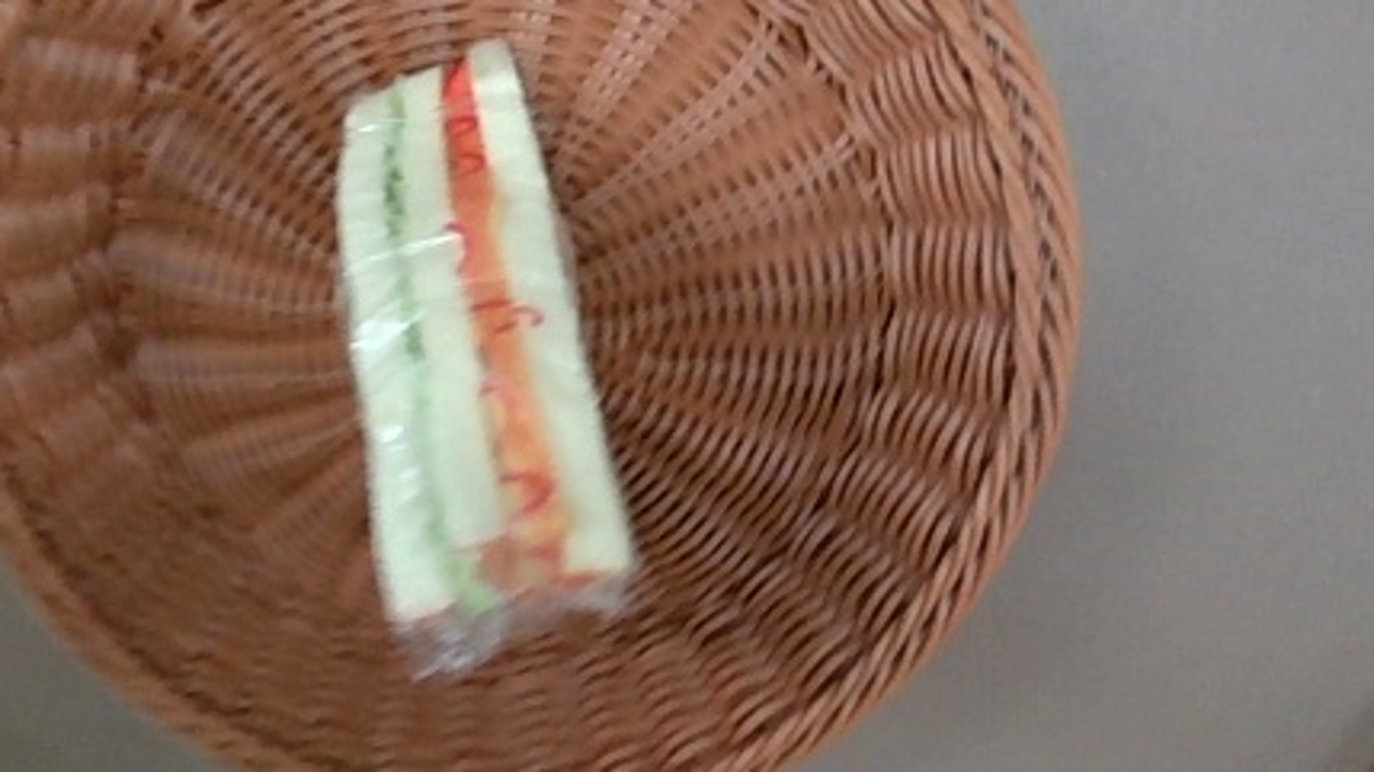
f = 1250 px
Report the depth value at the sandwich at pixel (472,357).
Approximately 10.6 inches.
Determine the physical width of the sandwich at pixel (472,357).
About 2.0 inches across.
